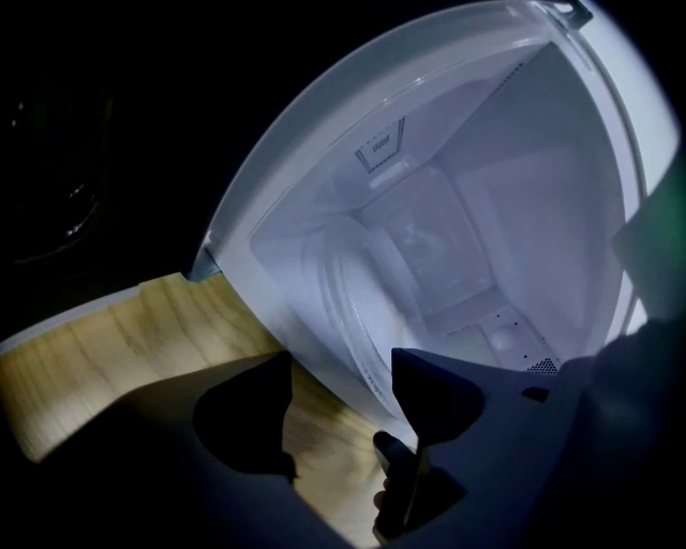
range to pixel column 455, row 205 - 240 millimetres
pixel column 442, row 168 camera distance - 234 millimetres
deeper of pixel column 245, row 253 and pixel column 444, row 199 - pixel column 444, row 199
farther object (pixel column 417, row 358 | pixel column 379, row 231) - pixel column 379, row 231
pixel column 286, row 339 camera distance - 96 millimetres
